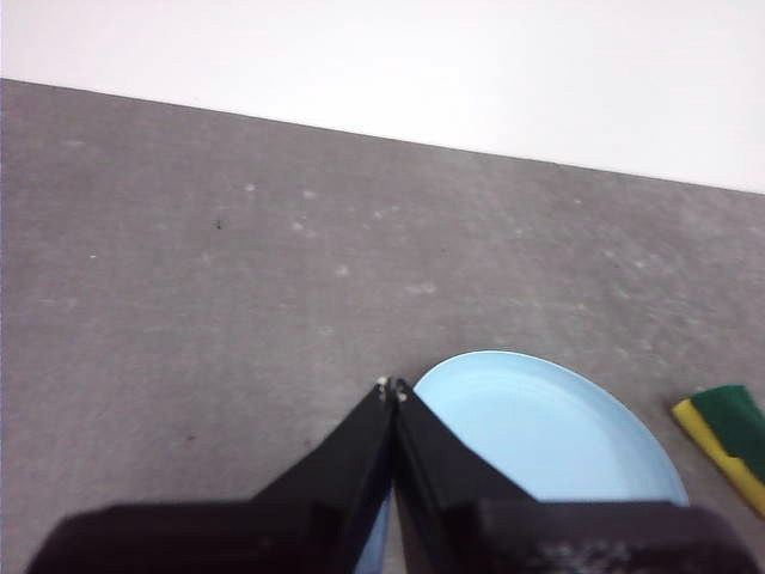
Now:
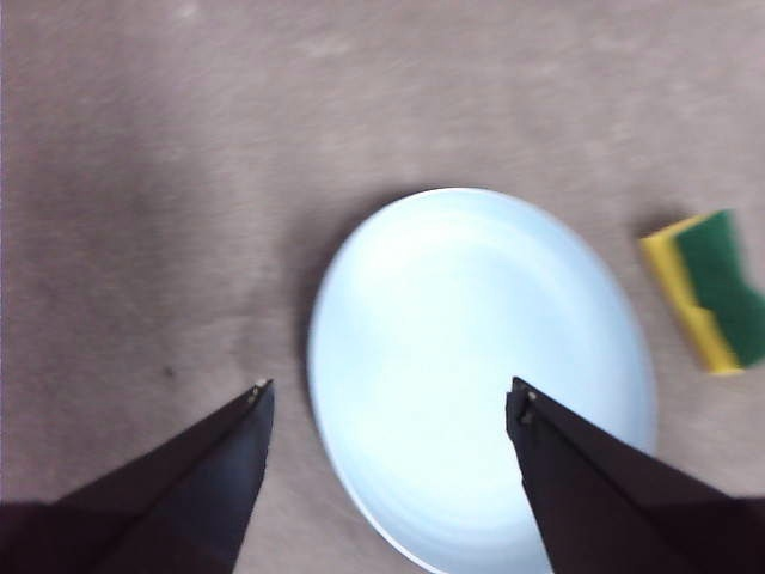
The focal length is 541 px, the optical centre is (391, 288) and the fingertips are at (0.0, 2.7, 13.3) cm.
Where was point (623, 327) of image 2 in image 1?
[659, 460]
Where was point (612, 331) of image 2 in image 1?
[653, 462]
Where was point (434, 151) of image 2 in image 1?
[493, 343]
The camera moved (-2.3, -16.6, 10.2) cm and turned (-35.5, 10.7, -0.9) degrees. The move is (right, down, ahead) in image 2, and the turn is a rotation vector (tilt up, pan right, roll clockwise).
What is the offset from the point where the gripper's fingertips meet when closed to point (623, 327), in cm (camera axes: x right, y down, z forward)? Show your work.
Same point in image 1: (659, 460)
Lens distortion: small
Corrected for the turn = (659, 460) rotated by (35.5, -10.7, 0.9) degrees = (540, 116)
Parallax in y = 116 - 327 = -211 px
Pixels from centre = 116 - 288 = -172 px
Depth = (focal length * move down - pixels from centre * move ahead) / parallax = (541 * (-16.6) - (-172) * 10.2) / (-211) = (-8980.6 - (-1754.4)) / (-211) = -7226.2 / (-211) = 34.2 cm
Right of the camera = (x - centre x) * depth / focal length = (623 - 391) * 34.2 / 541 = 14.7 cm
Down from the camera = (y - centre y) * depth / focal length = (327 - 288) * 34.2 / 541 = 2.5 cm
Offset = (right, down, depth) - fingertips = (14.7, 2.5, 34.2) - (0.0, 2.7, 13.3) = (14.7, -0.2, 20.9) cm
Between the fingers? no
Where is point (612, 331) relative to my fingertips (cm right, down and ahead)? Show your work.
Same point in image 1: (653, 462)
Lens distortion: small
Corrected for the turn = (653, 462) rotated by (35.5, -10.7, 0.9) degrees = (535, 118)
Parallax in y = 118 - 331 = -213 px
Pixels from centre = 118 - 288 = -170 px
Depth = (focal length * move down - pixels from centre * move ahead) / parallax = (541 * (-16.6) - (-170) * 10.2) / (-213) = (-8980.6 - (-1734)) / (-213) = -7246.6 / (-213) = 34.0 cm
Right of the camera = (x - centre x) * depth / focal length = (612 - 391) * 34.0 / 541 = 13.9 cm
Down from the camera = (y - centre y) * depth / focal length = (331 - 288) * 34.0 / 541 = 2.7 cm
Offset = (right, down, depth) - fingertips = (13.9, 2.7, 34.0) - (0.0, 2.7, 13.3) = (13.9, 0.0, 20.7) cm
Between the fingers? no
